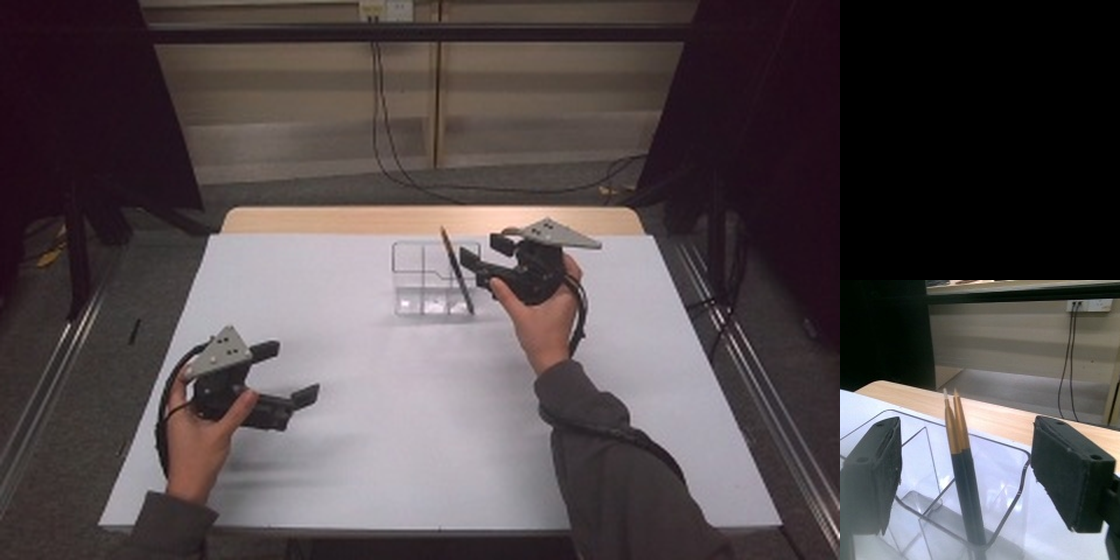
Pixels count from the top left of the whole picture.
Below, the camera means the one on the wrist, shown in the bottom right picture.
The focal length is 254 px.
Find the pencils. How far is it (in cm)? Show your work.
Location: (964, 468)
Edges: (953, 469), (973, 465)
Apparent size = sqrt((973 - 953)^2 + (469 - 465)^2) = 20 px
Actual size: about 1.4 cm
Distance = focal length * actual size / apparent size = 254 * 1.4 / 20 = 17.8 cm
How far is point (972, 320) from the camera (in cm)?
144.6
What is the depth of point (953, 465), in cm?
16.5
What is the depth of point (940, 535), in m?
0.136
